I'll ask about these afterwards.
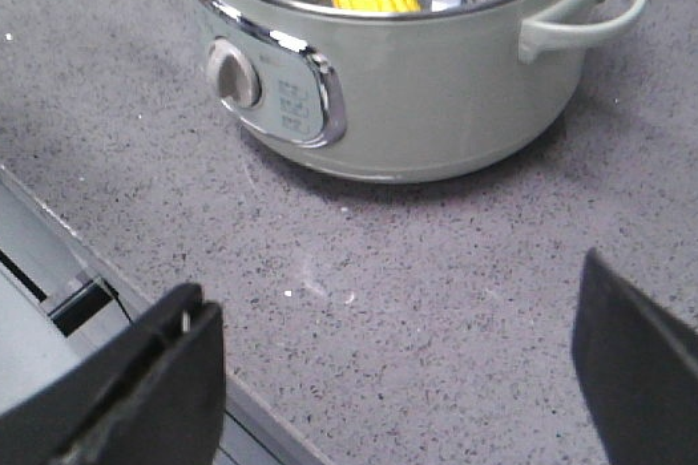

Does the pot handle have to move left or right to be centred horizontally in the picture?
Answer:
left
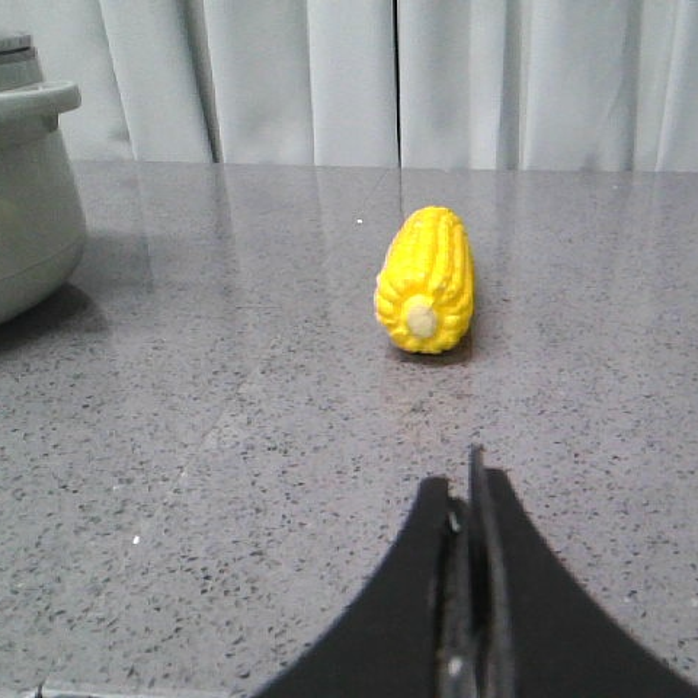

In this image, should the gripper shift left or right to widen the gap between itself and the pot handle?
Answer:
right
